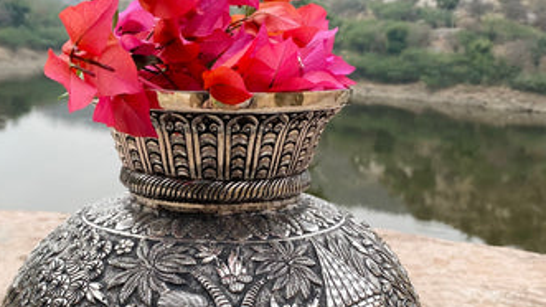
What depth would a depth sensor at the camera report for the flower bouquet at column 183, row 15?
(A) 13.2 centimeters (B) 26.6 centimeters (C) 53.5 centimeters
(C)
